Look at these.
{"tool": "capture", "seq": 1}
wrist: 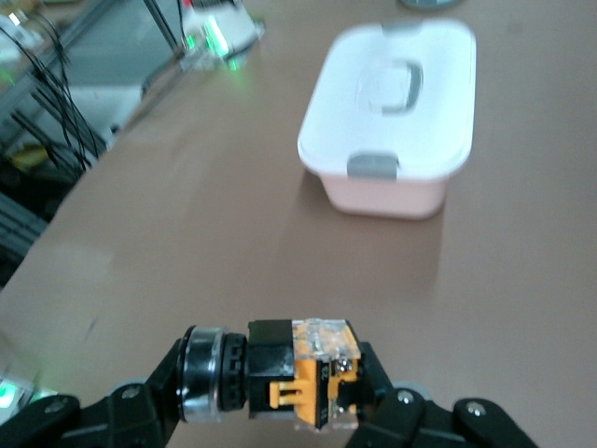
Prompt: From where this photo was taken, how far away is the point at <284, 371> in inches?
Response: 4.9 in

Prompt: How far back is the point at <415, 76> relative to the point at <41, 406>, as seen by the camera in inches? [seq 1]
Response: 17.2 in

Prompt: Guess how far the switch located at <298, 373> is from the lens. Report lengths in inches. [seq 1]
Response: 5.0 in

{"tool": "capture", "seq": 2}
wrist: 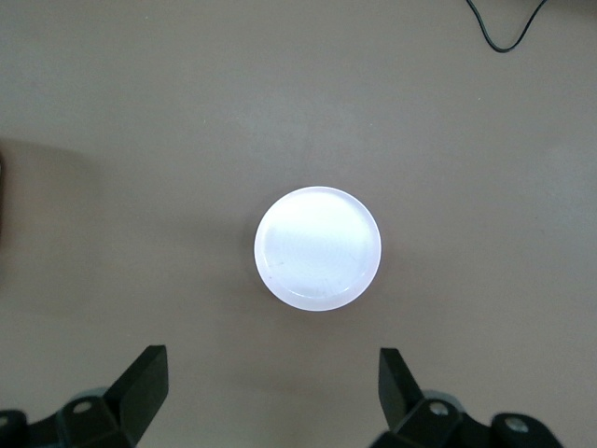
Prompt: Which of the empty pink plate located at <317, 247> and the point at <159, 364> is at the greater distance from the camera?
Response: the empty pink plate located at <317, 247>

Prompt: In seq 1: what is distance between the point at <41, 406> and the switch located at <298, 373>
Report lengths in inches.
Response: 3.1 in

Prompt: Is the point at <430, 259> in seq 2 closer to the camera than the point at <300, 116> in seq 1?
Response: yes

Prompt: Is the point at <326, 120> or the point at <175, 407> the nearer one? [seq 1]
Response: the point at <175, 407>

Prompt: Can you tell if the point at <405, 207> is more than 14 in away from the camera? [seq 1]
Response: yes

